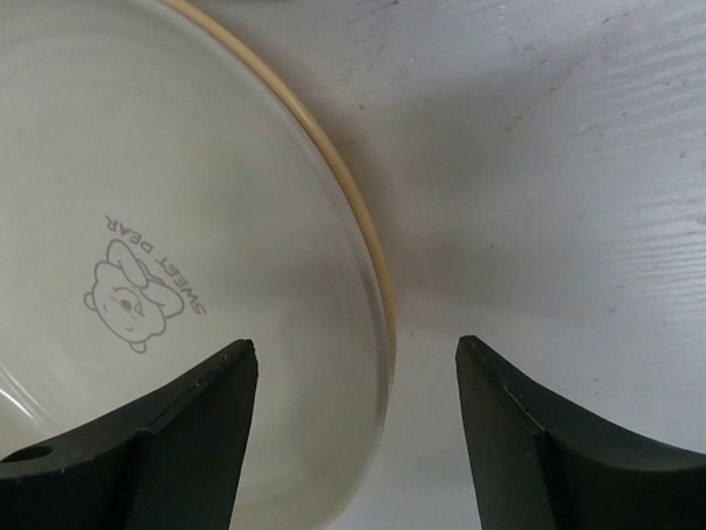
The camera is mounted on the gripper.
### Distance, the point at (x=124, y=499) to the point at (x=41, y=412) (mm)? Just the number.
192

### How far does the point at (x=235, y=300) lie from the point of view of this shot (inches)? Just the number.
7.3

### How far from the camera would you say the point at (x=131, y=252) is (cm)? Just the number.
19.1

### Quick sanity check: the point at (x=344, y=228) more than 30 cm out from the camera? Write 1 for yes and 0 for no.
0

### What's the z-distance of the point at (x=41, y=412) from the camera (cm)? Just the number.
23.2

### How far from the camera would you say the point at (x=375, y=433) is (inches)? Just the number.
7.0

